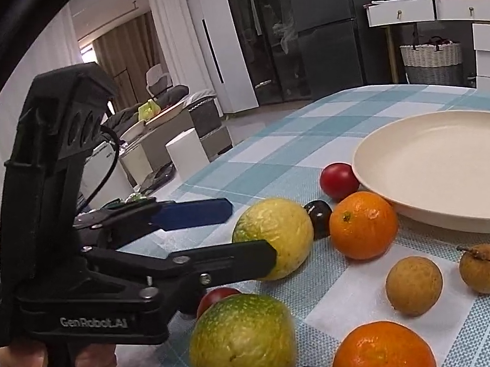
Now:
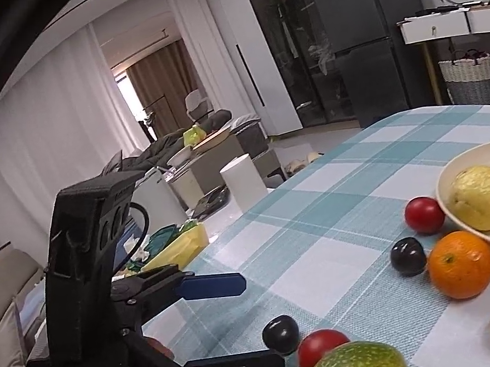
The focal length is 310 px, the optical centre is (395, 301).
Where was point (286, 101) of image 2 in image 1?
[244, 79]
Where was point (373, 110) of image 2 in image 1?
[327, 90]
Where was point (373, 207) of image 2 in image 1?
[296, 176]
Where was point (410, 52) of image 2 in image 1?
[373, 34]
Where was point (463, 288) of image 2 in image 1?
[360, 247]
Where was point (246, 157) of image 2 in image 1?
[192, 131]
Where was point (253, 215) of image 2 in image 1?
[188, 187]
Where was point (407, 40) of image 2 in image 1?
[371, 23]
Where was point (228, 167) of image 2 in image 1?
[174, 140]
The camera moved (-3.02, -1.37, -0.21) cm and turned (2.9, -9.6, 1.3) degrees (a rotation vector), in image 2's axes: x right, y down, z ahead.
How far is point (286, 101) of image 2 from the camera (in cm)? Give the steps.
Match in image 1: (244, 79)
Lens distortion: too large to triangulate
Estimated depth ≈ 233.8 cm
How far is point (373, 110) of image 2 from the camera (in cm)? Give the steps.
Match in image 1: (327, 90)
Lens distortion: too large to triangulate
Estimated depth ≈ 188.4 cm
